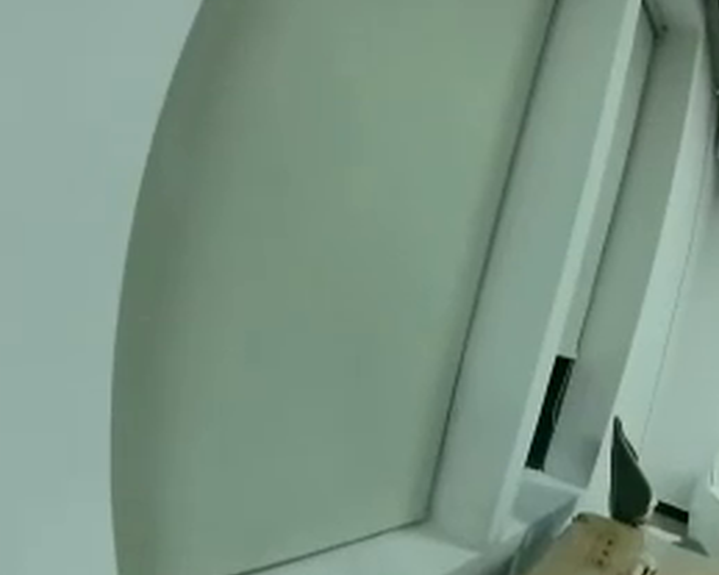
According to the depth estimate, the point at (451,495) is 101 cm from the camera.
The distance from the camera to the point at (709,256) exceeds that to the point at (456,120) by 149 cm.
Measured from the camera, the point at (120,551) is 57 cm away.
